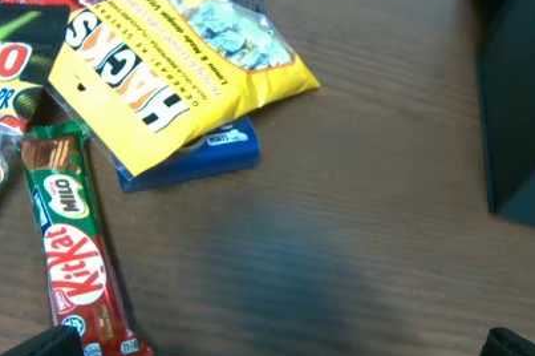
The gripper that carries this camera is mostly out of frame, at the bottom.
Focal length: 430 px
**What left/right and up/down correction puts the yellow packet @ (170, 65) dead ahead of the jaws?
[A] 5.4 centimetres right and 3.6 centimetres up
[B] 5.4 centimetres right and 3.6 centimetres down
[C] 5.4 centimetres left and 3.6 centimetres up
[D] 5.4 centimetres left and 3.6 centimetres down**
C

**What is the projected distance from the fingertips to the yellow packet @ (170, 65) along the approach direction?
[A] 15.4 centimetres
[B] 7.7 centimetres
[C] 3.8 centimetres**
A

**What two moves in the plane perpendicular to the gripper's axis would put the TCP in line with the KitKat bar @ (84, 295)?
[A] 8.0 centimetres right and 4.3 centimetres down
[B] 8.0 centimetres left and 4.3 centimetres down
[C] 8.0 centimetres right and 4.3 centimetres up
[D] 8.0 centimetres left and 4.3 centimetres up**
B

